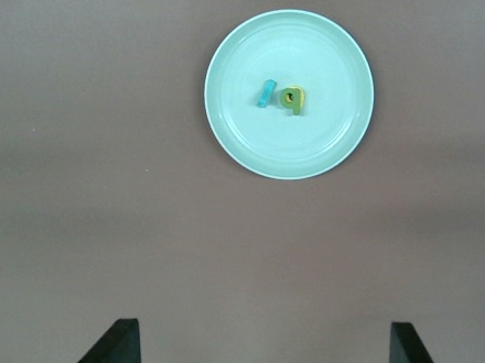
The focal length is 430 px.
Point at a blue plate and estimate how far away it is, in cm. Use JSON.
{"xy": [290, 47], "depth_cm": 50.2}
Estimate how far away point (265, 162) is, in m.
0.54
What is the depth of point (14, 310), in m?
0.61
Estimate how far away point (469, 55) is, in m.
0.51
